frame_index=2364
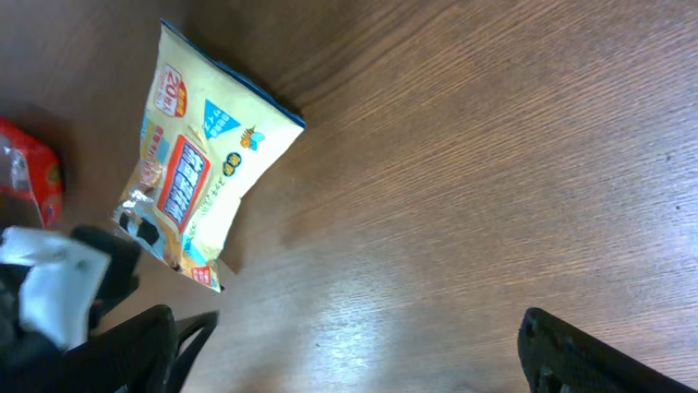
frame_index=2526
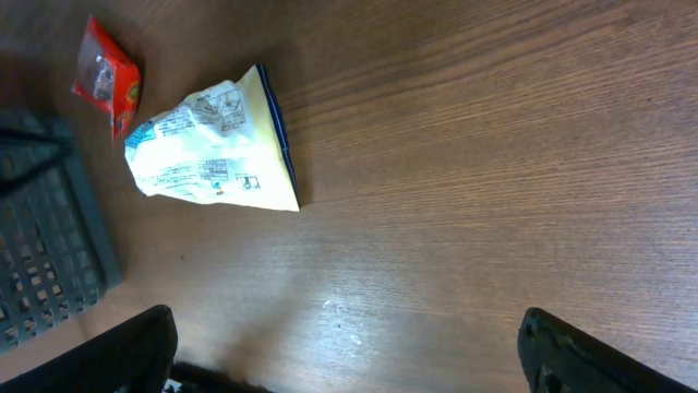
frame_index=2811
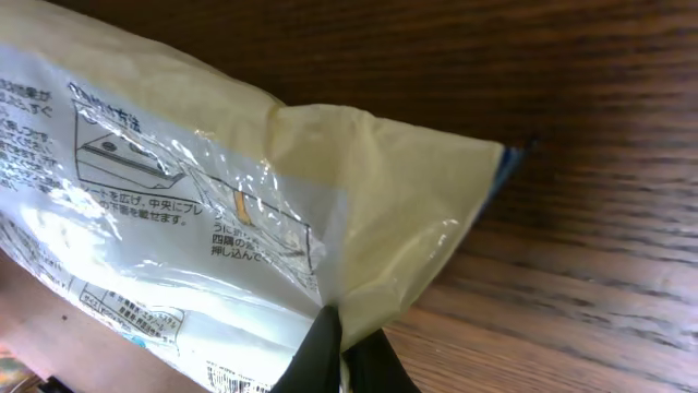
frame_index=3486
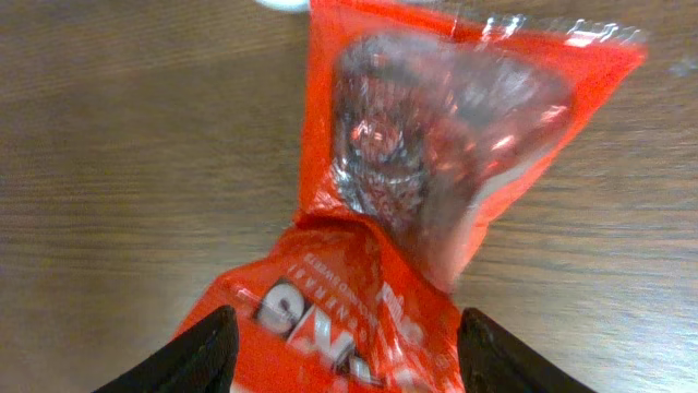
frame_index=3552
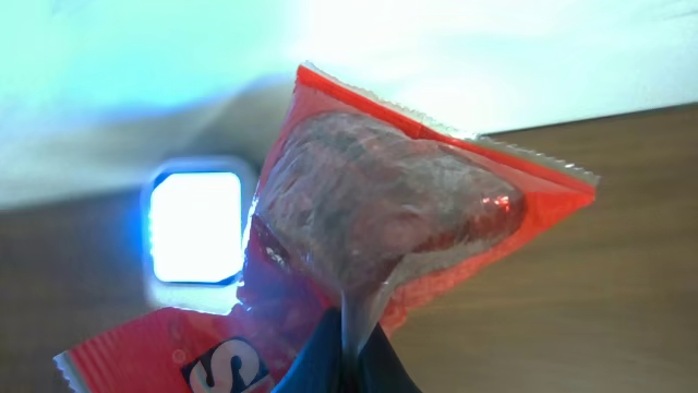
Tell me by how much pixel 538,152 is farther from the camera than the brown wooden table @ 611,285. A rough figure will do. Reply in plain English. Just about 0.04 m.
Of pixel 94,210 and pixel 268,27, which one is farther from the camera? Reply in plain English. Looks like pixel 94,210.
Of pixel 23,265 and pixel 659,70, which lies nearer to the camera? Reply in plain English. Should be pixel 659,70.
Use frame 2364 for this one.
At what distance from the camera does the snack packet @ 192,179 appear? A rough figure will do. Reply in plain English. That's 0.30 m.
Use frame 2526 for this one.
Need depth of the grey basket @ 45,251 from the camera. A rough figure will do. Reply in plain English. It's roughly 0.56 m from the lens.
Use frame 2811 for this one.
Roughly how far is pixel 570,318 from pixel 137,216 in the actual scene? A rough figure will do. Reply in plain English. ~0.12 m
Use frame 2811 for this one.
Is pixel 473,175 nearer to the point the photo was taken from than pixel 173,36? yes
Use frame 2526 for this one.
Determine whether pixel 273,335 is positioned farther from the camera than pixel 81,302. no
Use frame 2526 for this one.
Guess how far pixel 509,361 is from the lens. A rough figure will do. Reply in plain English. Around 0.27 m.
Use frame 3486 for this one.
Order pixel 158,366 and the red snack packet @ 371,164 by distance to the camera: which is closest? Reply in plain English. Pixel 158,366 is closer.
